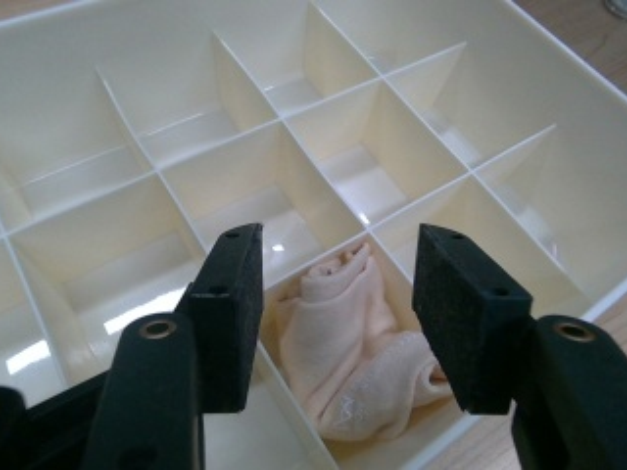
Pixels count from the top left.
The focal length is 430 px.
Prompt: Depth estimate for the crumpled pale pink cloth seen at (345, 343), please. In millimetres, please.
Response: about 147 millimetres

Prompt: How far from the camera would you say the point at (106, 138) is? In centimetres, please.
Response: about 22.4 centimetres

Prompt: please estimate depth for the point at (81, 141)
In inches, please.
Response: about 8.6 inches

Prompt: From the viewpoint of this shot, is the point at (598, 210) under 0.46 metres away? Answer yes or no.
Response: yes

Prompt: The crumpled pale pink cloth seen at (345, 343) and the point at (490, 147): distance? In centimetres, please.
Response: about 15.4 centimetres

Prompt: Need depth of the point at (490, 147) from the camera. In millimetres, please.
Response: about 240 millimetres

